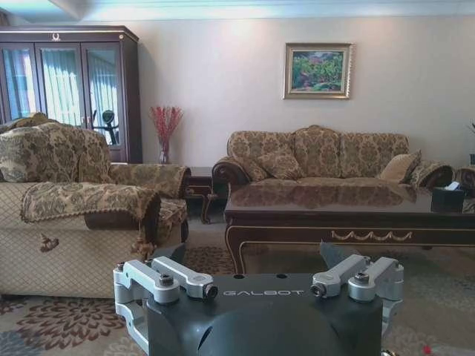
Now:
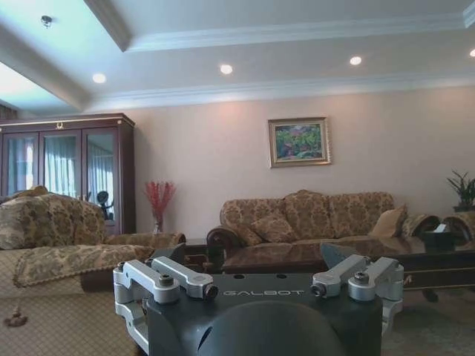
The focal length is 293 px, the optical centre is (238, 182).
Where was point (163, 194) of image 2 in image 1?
[169, 120]
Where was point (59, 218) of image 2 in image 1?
[61, 150]
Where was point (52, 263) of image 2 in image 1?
[56, 201]
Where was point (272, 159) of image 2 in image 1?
[285, 89]
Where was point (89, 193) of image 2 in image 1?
[94, 112]
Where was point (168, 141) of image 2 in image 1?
[175, 61]
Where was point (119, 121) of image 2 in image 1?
[120, 35]
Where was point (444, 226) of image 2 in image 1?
[456, 184]
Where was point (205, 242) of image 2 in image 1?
[210, 174]
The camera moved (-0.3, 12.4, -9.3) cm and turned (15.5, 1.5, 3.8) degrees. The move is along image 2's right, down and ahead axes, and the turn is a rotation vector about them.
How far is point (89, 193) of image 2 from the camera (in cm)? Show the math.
In image 1: (94, 112)
Lens distortion: small
Without the rotation = (94, 112) rotated by (-15.5, -1.5, -3.8) degrees = (86, 202)
Parallax in y = 202 - 193 = 9 px, too small to triangulate
Depth: about 342.0 cm
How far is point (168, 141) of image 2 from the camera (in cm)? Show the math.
In image 1: (175, 61)
Lens distortion: small
Without the rotation = (175, 61) rotated by (-15.5, -1.5, -3.8) degrees = (167, 150)
Parallax in y = 150 - 141 = 9 px, too small to triangulate
Depth: about 386.1 cm
